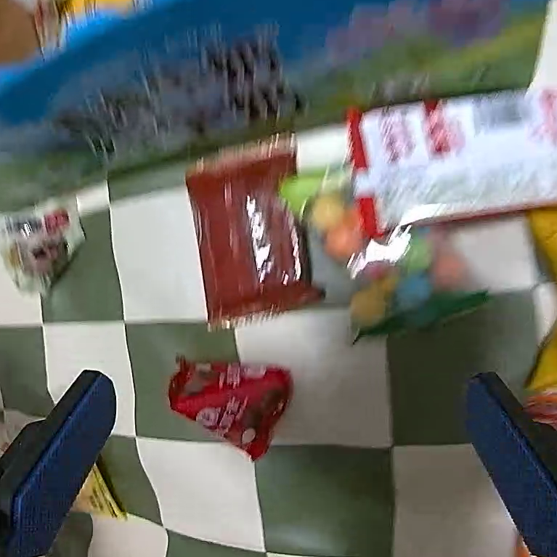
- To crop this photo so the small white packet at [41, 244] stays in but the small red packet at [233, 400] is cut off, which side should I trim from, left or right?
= right
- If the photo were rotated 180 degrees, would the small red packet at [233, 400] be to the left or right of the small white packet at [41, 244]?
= left
